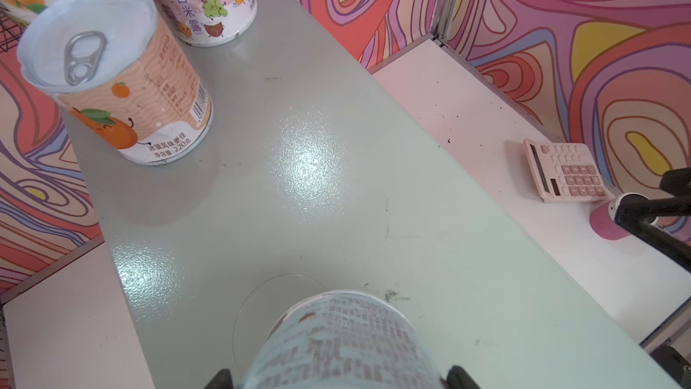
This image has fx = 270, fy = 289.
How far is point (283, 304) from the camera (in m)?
0.150
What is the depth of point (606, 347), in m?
0.130
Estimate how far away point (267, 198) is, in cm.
17.3
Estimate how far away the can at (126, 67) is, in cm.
14.3
